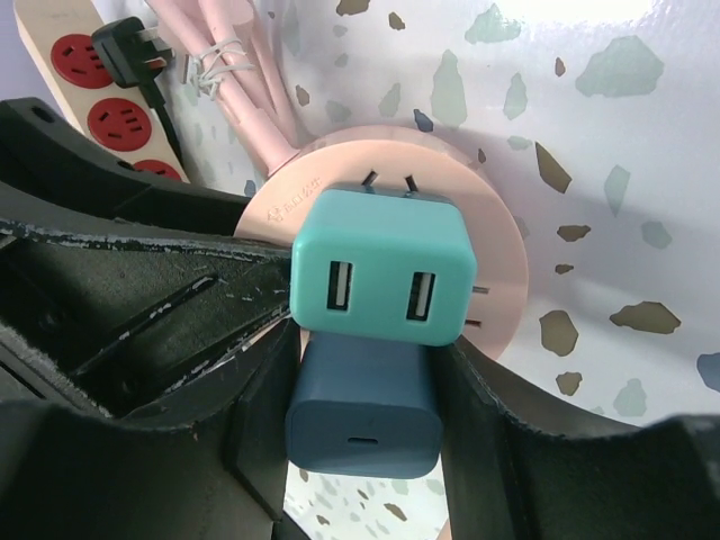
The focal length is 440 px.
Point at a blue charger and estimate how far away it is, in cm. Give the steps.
Position in the image: (362, 406)
Edges: (291, 399), (437, 415)
Size in pixels = √((437 − 291)² + (415 − 399)²) = 147 px
Physical size ≈ 3.7 cm
Depth = focal length × physical size ÷ size in pixels = 440 × 3.7 ÷ 147 = 11.1 cm
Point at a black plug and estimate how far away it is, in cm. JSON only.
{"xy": [127, 46], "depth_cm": 26.5}
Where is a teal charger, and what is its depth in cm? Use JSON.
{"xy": [383, 264], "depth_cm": 10.1}
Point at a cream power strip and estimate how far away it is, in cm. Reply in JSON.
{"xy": [102, 113], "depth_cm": 28.2}
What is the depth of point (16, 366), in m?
0.122
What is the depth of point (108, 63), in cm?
26.6
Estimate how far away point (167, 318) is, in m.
0.139
